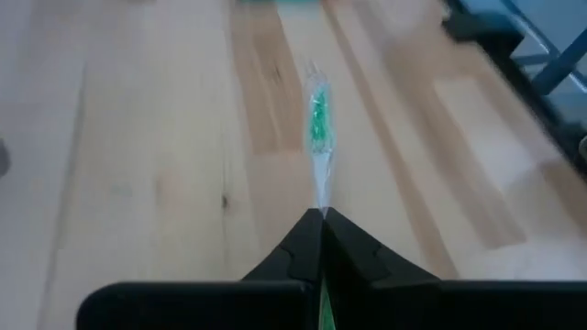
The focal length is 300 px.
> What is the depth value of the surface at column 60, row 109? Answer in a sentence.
The image puts the surface at column 60, row 109 at a depth of 17.1 cm.
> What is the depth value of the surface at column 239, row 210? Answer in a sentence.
The image puts the surface at column 239, row 210 at a depth of 14.7 cm.
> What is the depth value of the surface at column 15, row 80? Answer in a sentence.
The image puts the surface at column 15, row 80 at a depth of 18.0 cm.
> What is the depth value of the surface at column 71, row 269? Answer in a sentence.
The image puts the surface at column 71, row 269 at a depth of 12.8 cm.
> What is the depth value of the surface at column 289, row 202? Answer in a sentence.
The image puts the surface at column 289, row 202 at a depth of 15.0 cm.
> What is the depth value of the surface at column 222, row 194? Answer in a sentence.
The image puts the surface at column 222, row 194 at a depth of 15.0 cm.
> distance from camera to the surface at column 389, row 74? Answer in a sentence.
The z-distance from the camera to the surface at column 389, row 74 is 20.3 cm.
